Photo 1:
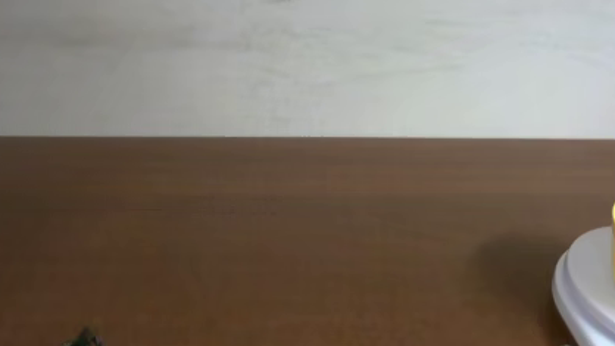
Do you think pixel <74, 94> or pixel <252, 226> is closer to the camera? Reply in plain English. Pixel <252, 226> is closer to the camera.
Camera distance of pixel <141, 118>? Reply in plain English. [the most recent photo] I'd say 626 mm.
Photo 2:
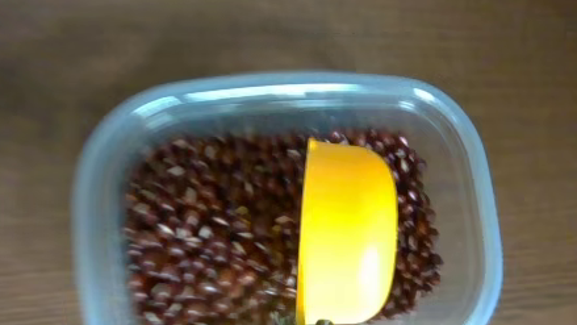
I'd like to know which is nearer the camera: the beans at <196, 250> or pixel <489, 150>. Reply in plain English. It's the beans at <196, 250>.
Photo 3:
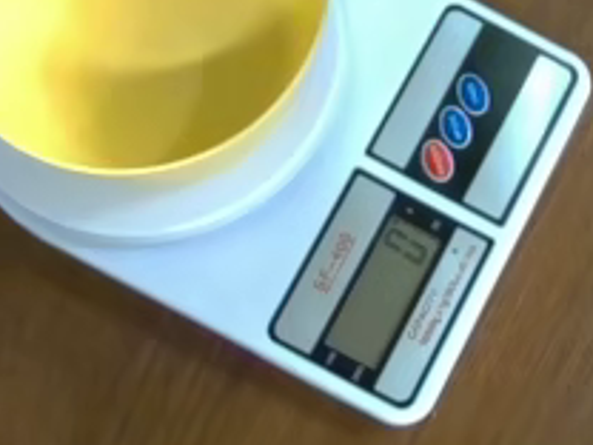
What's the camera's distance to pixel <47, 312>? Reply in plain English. Depth: 352 mm.
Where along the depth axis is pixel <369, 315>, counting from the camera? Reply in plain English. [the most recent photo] About 319 mm from the camera.
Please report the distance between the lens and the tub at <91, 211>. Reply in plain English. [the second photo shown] I'd estimate 139 mm.
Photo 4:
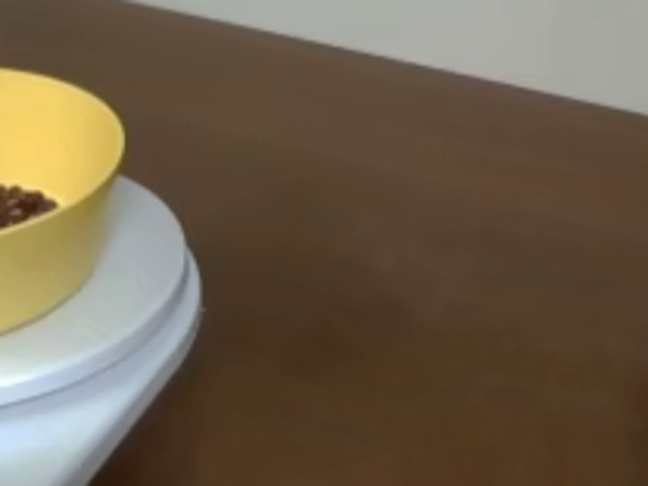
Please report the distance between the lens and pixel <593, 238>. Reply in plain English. 478 mm or so.
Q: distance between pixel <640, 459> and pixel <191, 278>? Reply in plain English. Around 175 mm, point to point.
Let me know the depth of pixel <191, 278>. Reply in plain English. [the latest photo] Roughly 383 mm from the viewpoint.
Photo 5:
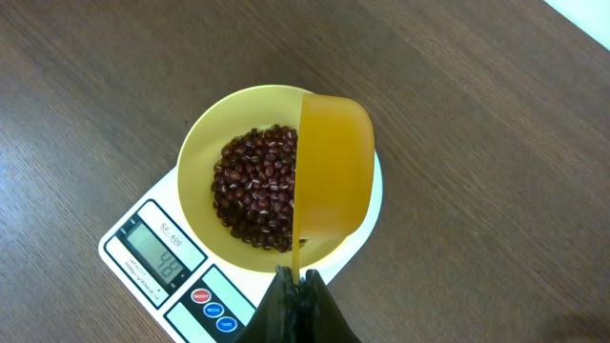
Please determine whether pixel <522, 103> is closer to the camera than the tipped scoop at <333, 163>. no
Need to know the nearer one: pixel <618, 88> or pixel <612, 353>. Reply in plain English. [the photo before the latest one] Pixel <612, 353>.
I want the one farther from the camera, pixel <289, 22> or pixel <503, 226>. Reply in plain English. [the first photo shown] Pixel <289, 22> sits farther back.
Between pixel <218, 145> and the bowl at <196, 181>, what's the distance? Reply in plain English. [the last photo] The distance is about 32 mm.
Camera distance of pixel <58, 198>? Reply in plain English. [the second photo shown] It's about 203 mm away.
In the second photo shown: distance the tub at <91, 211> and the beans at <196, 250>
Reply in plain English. About 43 mm apart.
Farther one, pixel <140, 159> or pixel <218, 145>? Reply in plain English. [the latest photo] Pixel <140, 159> is more distant.
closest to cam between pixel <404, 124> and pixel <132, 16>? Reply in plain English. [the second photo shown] Pixel <404, 124> is closer to the camera.
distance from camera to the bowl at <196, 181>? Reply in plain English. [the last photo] 207 mm or so.
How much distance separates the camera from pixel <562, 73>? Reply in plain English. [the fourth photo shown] Roughly 608 mm from the viewpoint.
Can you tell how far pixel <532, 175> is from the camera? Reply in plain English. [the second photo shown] Looks like 281 mm.
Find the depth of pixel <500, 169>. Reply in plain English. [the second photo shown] Around 274 mm.
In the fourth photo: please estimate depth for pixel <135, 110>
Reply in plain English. Somewhere near 560 mm.
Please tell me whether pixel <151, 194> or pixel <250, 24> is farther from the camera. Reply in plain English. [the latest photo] Pixel <250, 24>, by depth.
